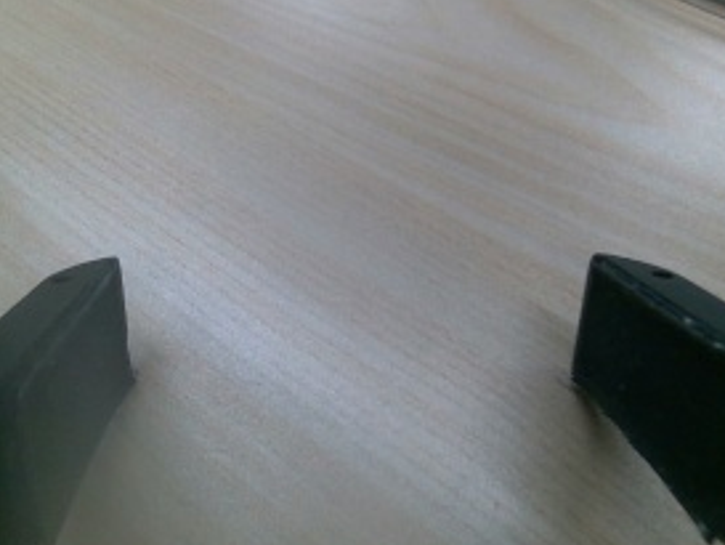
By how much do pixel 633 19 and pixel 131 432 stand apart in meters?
0.153

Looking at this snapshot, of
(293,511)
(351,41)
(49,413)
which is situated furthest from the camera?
(351,41)

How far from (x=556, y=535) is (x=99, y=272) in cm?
8.3

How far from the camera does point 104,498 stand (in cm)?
9.2

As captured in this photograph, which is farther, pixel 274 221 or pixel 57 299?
pixel 274 221

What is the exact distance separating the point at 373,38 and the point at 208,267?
0.241ft

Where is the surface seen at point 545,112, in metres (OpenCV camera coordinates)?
(0.042, -0.037, 0.137)

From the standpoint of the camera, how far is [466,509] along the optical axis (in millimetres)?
97

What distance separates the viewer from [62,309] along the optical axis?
0.071 meters

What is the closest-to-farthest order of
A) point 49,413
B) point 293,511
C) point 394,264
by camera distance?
point 49,413
point 293,511
point 394,264

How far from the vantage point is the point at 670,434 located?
0.253 feet

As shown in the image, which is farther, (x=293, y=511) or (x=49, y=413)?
(x=293, y=511)

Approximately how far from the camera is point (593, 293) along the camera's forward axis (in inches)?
3.55

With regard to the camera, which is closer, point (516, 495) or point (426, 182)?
point (516, 495)

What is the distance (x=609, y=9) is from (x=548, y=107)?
0.131 ft

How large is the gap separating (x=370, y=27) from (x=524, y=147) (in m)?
0.050

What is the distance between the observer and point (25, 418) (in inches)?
2.27

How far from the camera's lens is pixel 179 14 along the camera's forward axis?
0.471 ft

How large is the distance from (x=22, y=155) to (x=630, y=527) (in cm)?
13.8

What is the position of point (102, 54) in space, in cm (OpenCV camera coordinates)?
(-6.5, -5.4, 13.6)

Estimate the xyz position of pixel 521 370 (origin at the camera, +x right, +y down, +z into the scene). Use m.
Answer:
(0.028, 0.018, 0.108)

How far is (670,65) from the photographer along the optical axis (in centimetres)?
14.6

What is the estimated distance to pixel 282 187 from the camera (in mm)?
122
